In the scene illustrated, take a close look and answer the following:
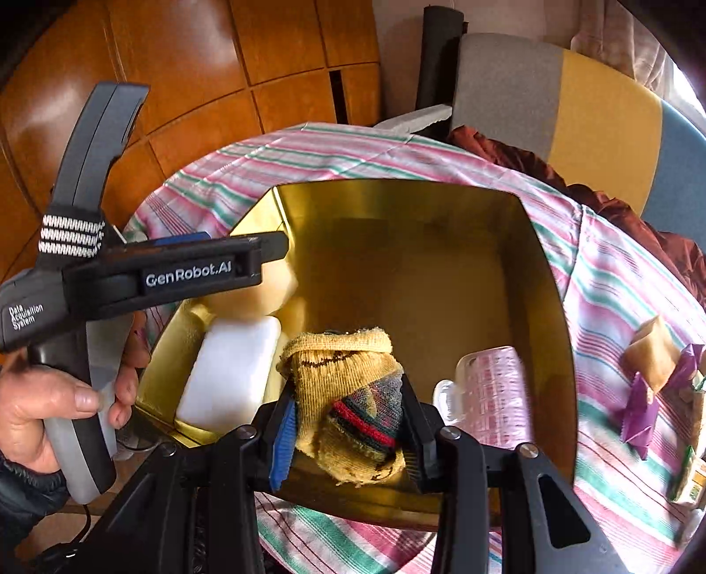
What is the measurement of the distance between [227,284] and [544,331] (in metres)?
0.201

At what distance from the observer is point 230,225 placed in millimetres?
350

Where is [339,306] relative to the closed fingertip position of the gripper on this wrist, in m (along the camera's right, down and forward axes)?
(-0.008, -0.038, 0.103)

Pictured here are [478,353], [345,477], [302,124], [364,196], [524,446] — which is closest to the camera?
[524,446]

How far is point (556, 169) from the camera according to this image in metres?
0.593

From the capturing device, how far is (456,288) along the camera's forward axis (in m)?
0.226

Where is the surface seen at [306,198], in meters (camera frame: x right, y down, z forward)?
(-0.047, -0.129, 0.298)

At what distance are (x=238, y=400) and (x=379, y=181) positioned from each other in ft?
0.795

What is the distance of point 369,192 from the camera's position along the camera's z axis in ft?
0.903

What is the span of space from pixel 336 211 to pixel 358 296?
126 millimetres

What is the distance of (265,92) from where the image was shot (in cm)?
69.8

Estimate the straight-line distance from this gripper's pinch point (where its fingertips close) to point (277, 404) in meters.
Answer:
0.046

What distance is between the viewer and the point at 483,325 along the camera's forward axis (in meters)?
0.199

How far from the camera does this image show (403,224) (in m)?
0.288

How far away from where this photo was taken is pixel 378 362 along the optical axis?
0.348ft

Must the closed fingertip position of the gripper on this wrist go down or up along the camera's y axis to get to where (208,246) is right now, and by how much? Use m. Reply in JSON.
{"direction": "up", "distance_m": 0.061}

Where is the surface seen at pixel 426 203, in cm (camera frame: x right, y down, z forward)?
(8.4, -11.2, 26.6)

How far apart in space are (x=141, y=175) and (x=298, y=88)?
2.157 feet

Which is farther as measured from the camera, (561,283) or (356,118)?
(356,118)

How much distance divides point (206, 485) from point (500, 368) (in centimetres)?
15.5

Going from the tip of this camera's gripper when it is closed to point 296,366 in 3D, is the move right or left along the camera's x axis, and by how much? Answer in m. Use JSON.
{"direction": "left", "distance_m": 0.020}

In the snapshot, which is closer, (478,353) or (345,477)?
(345,477)

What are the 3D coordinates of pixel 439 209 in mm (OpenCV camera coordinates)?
(99, -106, 267)

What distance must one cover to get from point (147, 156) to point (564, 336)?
0.940 meters

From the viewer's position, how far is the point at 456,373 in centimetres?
15.5

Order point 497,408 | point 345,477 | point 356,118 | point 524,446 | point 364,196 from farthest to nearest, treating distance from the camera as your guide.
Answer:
point 356,118
point 364,196
point 497,408
point 345,477
point 524,446

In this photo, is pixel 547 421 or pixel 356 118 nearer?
pixel 547 421
